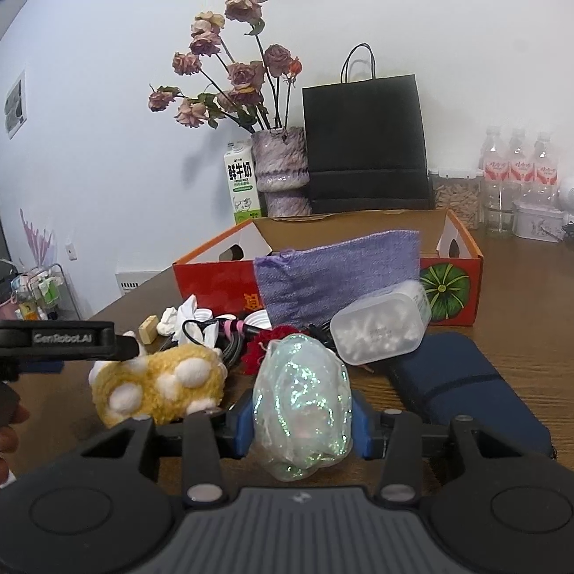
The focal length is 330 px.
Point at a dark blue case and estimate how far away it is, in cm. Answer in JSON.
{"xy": [466, 389], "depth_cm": 18.4}
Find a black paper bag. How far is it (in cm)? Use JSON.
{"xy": [364, 145], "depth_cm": 59.9}
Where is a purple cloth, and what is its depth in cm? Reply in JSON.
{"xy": [338, 273], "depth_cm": 27.6}
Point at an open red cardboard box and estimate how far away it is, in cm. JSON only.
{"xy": [457, 282], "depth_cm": 27.6}
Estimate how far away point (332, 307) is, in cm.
29.7
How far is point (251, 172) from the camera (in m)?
0.743
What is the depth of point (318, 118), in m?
0.608
